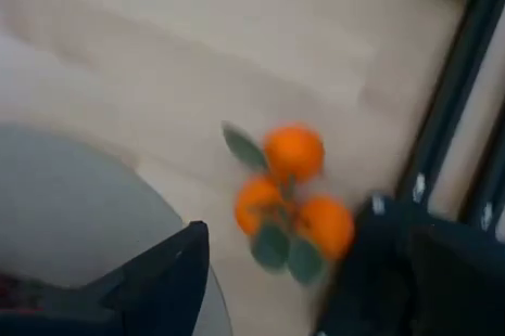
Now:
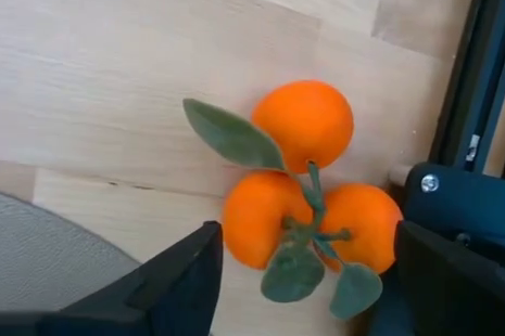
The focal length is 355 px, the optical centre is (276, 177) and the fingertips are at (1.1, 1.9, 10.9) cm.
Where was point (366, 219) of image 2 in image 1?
[321, 217]
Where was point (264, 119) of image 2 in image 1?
[270, 143]
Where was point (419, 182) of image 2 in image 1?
[371, 203]
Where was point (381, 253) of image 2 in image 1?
[329, 242]
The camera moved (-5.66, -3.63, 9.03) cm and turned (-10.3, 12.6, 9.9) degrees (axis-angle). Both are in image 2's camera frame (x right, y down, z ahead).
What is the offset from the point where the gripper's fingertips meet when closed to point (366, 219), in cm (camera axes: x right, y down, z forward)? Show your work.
Same point in image 1: (321, 217)
Lens distortion: small
Corrected for the turn = (321, 217) rotated by (10.3, -12.6, -9.9) degrees = (243, 151)
Parallax in x = 243 - 366 = -123 px
Pixels from centre = 243 - 276 = -33 px
Depth = (focal length * move right - pixels from centre * move ahead) / parallax = (355 * (-5.66) - (-33) * 9.03) / (-123) = (-2009.3 - (-297.99)) / (-123) = -1711.31 / (-123) = 13.9 cm
Right of the camera = (x - centre x) * depth / focal length = (366 - 276) * 13.9 / 355 = 3.5 cm
Down from the camera = (y - centre y) * depth / focal length = (219 - 177) * 13.9 / 355 = 1.6 cm
Offset = (right, down, depth) - fingertips = (3.5, 1.6, 13.9) - (1.1, 1.9, 10.9) = (2.4, -0.3, 3.0) cm
Between the fingers? no
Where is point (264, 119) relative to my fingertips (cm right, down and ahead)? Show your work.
Same point in image 1: (270, 143)
Lens distortion: small
Corrected for the turn = (270, 143) rotated by (10.3, -12.6, -9.9) degrees = (177, 83)
Parallax in x = 177 - 264 = -87 px
Pixels from centre = 177 - 276 = -99 px
Depth = (focal length * move right - pixels from centre * move ahead) / parallax = (355 * (-5.66) - (-99) * 9.03) / (-87) = (-2009.3 - (-893.97)) / (-87) = -1115.33 / (-87) = 12.8 cm
Right of the camera = (x - centre x) * depth / focal length = (264 - 276) * 12.8 / 355 = -0.4 cm
Down from the camera = (y - centre y) * depth / focal length = (119 - 177) * 12.8 / 355 = -2.1 cm
Offset = (right, down, depth) - fingertips = (-0.4, -2.1, 12.8) - (1.1, 1.9, 10.9) = (-1.5, -4.0, 1.9) cm
Between the fingers? no
